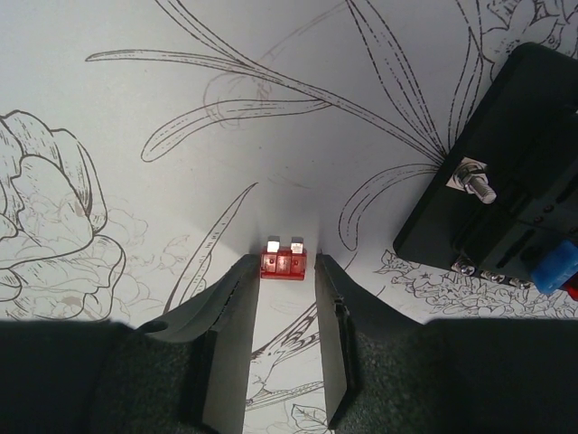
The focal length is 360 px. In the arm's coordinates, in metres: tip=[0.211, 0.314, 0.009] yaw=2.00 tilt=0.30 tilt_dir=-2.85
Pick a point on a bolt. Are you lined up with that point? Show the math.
Bolt: pixel (476, 181)
Going straight down, the gripper lands at: (278, 261)
Offset right in the image ≈ 0.067 m
Offset up in the image ≈ 0.042 m
Image right, in the arm's axes = (cos(yaw), sin(yaw)) = (cos(2.00), sin(2.00)) = (-0.416, 0.909)
Image up, in the arm's axes = (-sin(yaw), cos(yaw)) = (-0.909, -0.416)
Move = offset right × image right + offset up × image up = 0.067 × (-0.416, 0.909) + 0.042 × (-0.909, -0.416) = (-0.066, 0.043) m
New position = tip + move = (0.211, 0.314) + (-0.066, 0.043) = (0.145, 0.357) m
Length of the move = √((-0.066)² + 0.043²) = 0.079 m
Lined up (within 0.02 m)? 0.079 ≥ 0.02, so no
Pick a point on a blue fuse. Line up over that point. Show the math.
Blue fuse: pixel (553, 265)
Going straight down, the gripper lands at: (278, 261)
Offset right in the image ≈ 0.096 m
Offset up in the image ≈ 0.015 m
Image right, in the arm's axes = (cos(yaw), sin(yaw)) = (cos(2.00), sin(2.00)) = (-0.416, 0.909)
Image up, in the arm's axes = (-sin(yaw), cos(yaw)) = (-0.909, -0.416)
Move = offset right × image right + offset up × image up = 0.096 × (-0.416, 0.909) + 0.015 × (-0.909, -0.416) = (-0.054, 0.081) m
New position = tip + move = (0.211, 0.314) + (-0.054, 0.081) = (0.157, 0.395) m
Length of the move = √((-0.054)² + 0.081²) = 0.097 m
Lined up already (within 0.02 m)? 0.097 ≥ 0.02, so no
